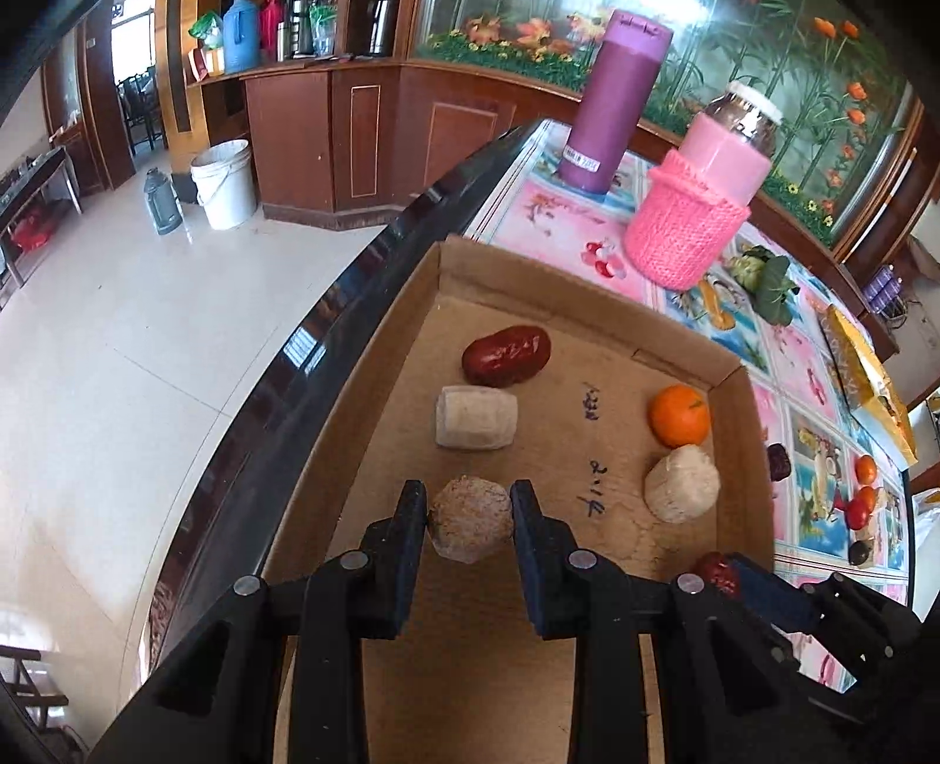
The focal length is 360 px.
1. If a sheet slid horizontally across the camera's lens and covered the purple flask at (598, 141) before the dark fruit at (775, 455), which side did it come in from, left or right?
left
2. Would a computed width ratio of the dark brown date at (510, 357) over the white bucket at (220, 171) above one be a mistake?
yes
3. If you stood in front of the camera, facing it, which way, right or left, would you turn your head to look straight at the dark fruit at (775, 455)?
left
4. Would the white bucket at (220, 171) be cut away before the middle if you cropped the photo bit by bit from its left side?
yes
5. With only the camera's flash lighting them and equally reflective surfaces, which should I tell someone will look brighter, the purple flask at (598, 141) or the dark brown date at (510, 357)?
the dark brown date
